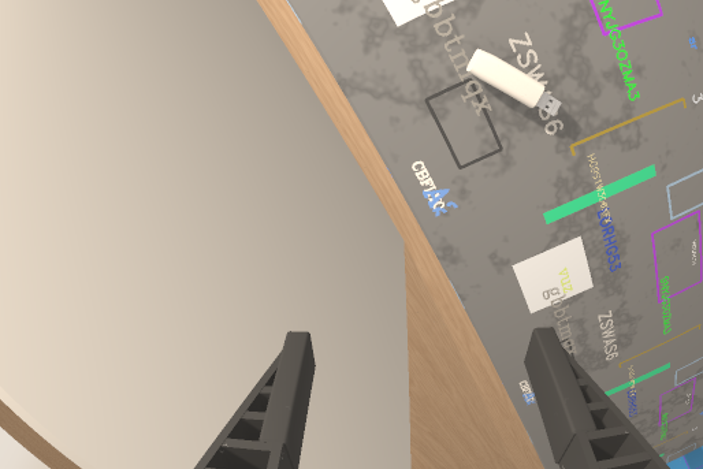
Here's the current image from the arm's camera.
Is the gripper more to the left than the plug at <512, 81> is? yep
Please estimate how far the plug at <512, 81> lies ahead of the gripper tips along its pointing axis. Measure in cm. 10.2 centimetres
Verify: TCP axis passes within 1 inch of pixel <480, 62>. nope
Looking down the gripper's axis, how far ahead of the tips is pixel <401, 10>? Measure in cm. 11.5 centimetres
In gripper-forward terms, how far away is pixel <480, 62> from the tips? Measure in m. 0.102 metres
